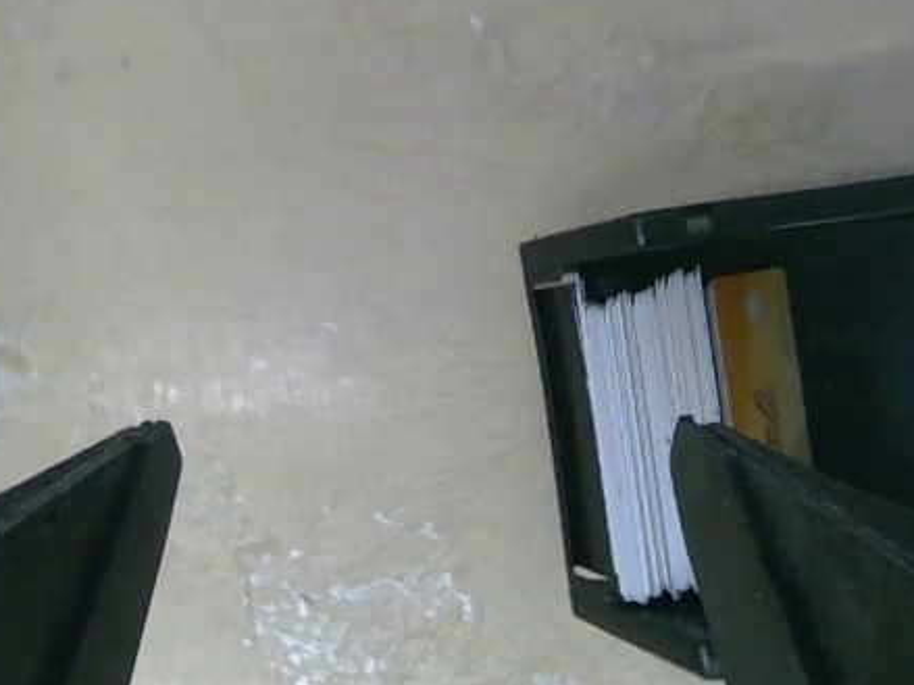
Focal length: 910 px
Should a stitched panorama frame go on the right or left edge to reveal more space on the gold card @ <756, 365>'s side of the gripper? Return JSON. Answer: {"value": "right"}
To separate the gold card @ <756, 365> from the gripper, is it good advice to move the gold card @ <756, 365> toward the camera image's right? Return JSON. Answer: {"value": "yes"}
